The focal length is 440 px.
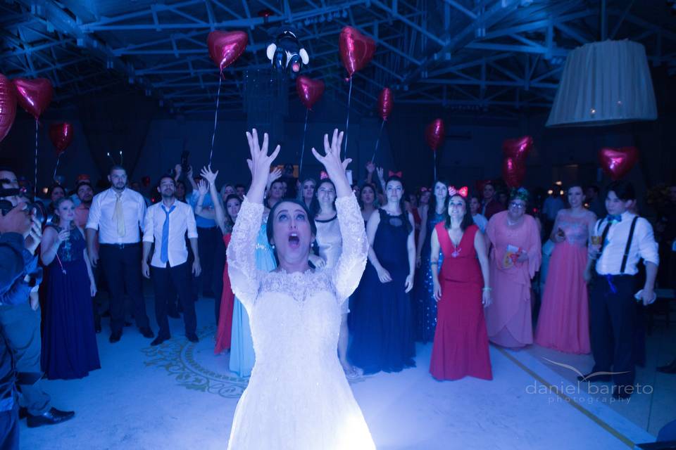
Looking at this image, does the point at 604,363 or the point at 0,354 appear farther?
the point at 604,363

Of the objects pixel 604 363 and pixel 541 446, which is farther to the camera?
pixel 604 363

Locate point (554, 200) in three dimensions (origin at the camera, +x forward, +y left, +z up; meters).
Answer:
(9.38, -4.57, 0.51)

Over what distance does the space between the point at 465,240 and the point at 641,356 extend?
1.98 m

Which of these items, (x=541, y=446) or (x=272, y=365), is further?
(x=541, y=446)

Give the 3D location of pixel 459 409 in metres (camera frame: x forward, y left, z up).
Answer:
(3.18, -0.87, -1.32)

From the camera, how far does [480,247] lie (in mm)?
3701

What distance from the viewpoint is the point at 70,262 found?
363 cm

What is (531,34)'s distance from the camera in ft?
26.9

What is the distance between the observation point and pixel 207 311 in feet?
18.5

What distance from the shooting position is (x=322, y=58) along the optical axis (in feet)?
38.9

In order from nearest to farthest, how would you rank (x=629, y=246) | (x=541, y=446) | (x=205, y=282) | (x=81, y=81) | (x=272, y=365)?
(x=272, y=365), (x=541, y=446), (x=629, y=246), (x=205, y=282), (x=81, y=81)

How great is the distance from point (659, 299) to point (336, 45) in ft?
28.6

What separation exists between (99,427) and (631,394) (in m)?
3.84

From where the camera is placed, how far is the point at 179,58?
10.6 metres

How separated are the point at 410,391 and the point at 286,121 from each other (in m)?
12.4

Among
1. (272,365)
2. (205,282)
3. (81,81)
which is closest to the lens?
(272,365)

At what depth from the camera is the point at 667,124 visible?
33.0ft

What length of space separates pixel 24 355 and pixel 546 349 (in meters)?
4.42

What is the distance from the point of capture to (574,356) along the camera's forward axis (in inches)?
168

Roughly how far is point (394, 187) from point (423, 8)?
227 inches

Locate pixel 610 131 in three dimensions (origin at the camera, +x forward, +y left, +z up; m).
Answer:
(12.41, -7.60, 2.60)

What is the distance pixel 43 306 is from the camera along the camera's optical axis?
375cm
